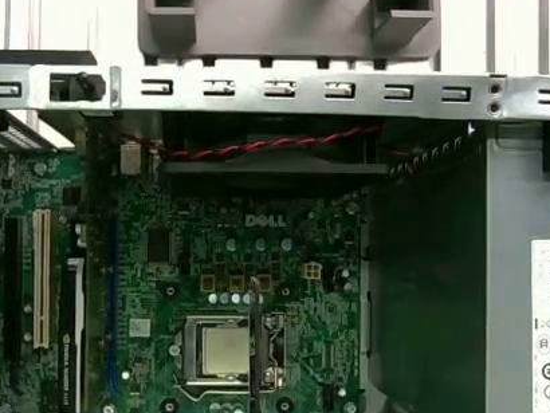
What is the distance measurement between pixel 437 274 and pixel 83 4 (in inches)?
11.23

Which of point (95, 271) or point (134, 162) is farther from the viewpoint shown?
point (134, 162)

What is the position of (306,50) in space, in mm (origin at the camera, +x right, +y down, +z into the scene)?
(20, -105, 373)

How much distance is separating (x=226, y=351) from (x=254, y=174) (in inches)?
6.32

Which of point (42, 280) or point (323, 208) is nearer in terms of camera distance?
point (42, 280)

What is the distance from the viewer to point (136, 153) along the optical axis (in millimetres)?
317

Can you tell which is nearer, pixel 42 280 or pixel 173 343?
pixel 42 280

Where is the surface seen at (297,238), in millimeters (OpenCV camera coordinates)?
(14, 21, 352)

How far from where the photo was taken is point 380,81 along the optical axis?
202mm

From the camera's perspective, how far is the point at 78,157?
0.34m

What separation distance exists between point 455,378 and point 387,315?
9.3cm

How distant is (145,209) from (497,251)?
211mm

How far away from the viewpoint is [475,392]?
222 mm

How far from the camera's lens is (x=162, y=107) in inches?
7.47

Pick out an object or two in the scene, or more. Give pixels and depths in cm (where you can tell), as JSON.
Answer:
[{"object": "processor", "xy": [222, 349], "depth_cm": 33.3}, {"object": "ram", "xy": [255, 362]}]

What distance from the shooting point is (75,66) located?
0.613ft

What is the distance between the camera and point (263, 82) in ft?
0.64

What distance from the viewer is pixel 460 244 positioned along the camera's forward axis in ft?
0.79
